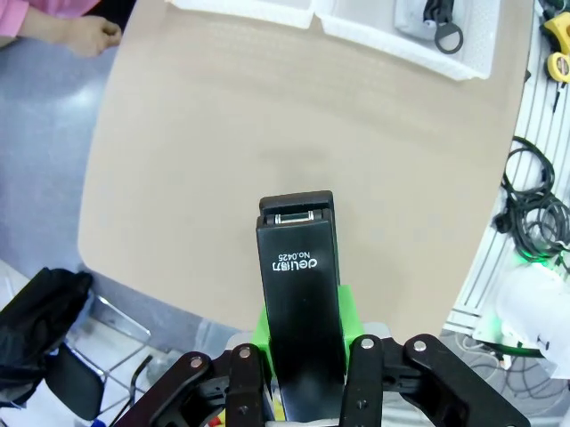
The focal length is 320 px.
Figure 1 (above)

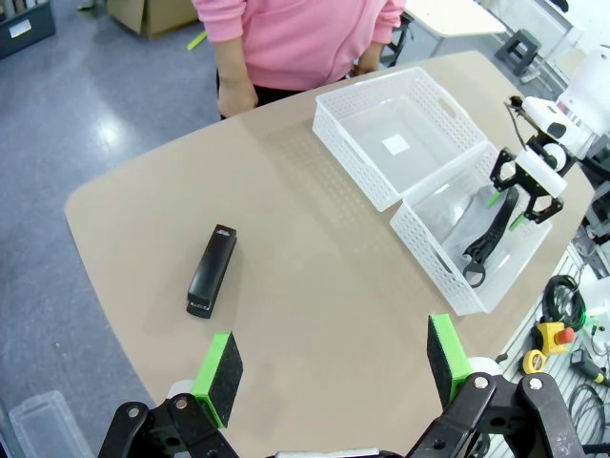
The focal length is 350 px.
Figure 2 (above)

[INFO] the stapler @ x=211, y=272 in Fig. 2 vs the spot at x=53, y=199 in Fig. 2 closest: stapler @ x=211, y=272 in Fig. 2
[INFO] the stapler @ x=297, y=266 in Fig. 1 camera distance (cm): 11.4
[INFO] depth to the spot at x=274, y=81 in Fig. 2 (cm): 72.3
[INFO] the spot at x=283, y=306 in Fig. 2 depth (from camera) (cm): 45.9
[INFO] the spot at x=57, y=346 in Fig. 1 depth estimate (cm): 118.2
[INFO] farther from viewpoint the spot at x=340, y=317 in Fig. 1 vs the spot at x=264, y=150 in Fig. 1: spot at x=264, y=150 in Fig. 1
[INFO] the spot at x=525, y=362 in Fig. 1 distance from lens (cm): 127.3
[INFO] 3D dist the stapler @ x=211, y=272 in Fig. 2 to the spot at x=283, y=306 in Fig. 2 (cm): 11.3
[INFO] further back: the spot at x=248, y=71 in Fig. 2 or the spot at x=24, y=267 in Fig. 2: spot at x=24, y=267 in Fig. 2
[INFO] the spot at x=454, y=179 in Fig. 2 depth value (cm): 63.3
